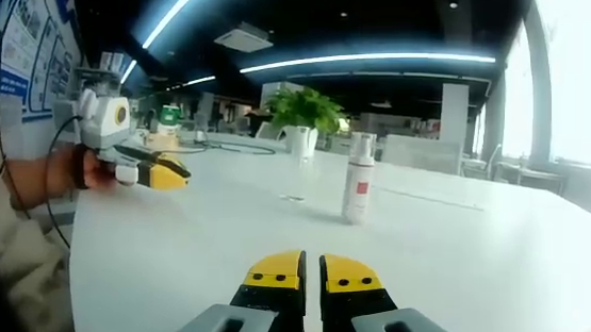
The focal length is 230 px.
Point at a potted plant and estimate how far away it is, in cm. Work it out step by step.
Position in the image: (295, 109)
Endpoints: (278, 91), (318, 131)
Size in pixels = √((318 − 278)² + (131 − 91)²) = 57 px
True size ≈ 25.0 cm
Depth = focal length × true size / size in pixels = 230 × 25.0 / 57 = 100.9 cm
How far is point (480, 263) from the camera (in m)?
0.173
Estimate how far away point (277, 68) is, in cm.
483.7
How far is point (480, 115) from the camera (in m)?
4.385
